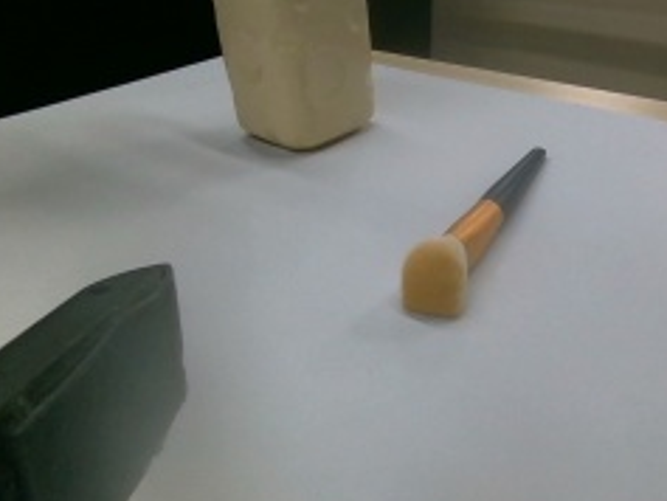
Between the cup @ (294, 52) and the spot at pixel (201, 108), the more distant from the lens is the spot at pixel (201, 108).
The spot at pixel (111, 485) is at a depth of 0.076 meters.
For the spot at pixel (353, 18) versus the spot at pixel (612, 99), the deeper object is the spot at pixel (612, 99).
